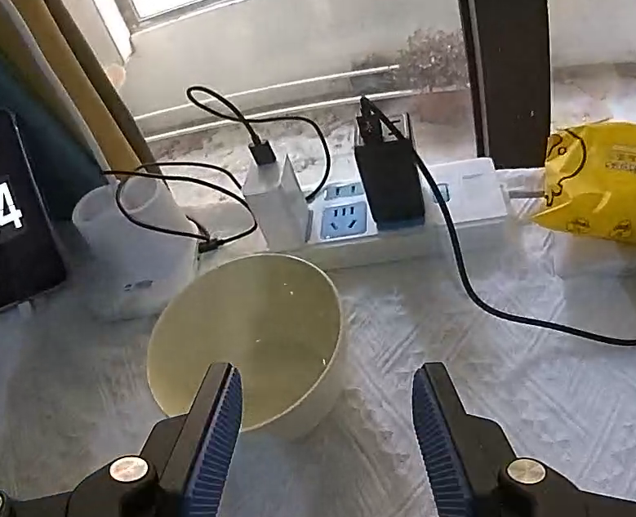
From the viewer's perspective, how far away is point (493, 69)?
40.4 cm

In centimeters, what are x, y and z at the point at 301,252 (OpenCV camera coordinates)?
(-1.2, -0.4, 36.5)

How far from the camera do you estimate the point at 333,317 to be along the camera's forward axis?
10.94 inches

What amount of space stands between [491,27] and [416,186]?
176 millimetres

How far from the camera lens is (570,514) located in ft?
0.218

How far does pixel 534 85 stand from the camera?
1.342 ft

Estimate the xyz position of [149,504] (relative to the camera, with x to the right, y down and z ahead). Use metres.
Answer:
(-0.030, 0.043, 0.077)

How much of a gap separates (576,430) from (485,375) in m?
0.066

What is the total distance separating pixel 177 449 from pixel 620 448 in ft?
0.800

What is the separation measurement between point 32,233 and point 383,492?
1.209 feet

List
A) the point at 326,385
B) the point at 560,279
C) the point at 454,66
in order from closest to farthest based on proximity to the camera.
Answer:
the point at 326,385 < the point at 560,279 < the point at 454,66

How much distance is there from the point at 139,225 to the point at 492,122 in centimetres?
33.1

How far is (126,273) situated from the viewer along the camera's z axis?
1.330ft

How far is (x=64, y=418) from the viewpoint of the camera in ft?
1.122

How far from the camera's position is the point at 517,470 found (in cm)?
7.8

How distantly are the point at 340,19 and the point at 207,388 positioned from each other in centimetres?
182.3

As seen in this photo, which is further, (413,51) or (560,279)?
(413,51)

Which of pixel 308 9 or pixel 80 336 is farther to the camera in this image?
pixel 308 9

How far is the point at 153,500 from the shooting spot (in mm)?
78

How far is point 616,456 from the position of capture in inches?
8.75

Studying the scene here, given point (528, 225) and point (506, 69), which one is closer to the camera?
point (528, 225)

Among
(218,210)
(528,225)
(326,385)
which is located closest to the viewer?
(326,385)

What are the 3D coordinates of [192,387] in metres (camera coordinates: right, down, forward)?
(-0.077, 0.080, 0.296)
